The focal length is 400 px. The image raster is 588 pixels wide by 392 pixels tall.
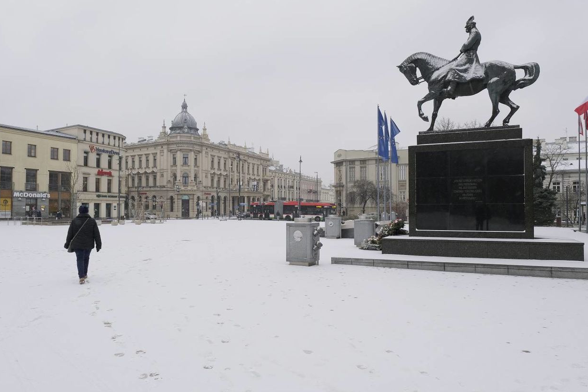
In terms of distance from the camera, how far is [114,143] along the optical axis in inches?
2456

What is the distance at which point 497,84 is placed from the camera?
466 inches

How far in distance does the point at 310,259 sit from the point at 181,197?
7157 centimetres

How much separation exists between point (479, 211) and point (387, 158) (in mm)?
15074

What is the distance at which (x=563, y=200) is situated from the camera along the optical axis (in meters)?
55.8

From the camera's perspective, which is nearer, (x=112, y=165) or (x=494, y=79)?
(x=494, y=79)

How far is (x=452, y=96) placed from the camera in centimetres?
1246

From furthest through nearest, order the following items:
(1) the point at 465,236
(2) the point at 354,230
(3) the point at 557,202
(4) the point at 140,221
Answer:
(3) the point at 557,202 → (4) the point at 140,221 → (2) the point at 354,230 → (1) the point at 465,236

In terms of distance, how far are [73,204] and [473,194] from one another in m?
46.6

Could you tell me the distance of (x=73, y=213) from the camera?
47.3 m

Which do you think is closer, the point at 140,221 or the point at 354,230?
the point at 354,230

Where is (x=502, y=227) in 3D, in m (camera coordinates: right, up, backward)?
(5.76, -0.87, -10.90)

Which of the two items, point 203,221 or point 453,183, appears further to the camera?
point 203,221

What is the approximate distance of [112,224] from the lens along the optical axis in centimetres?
3912

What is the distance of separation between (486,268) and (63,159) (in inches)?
2236

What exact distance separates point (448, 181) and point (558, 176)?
65.8m

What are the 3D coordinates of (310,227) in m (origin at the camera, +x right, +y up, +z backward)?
(0.45, -0.84, -10.58)

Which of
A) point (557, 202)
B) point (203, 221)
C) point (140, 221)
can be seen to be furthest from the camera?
point (557, 202)

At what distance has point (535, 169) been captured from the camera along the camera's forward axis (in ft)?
133

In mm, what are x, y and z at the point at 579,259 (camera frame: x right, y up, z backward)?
(6982, -1565, -9648)

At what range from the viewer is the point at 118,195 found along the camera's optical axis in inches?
2276

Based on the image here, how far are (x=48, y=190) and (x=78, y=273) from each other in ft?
164

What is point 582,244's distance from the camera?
9.64 metres
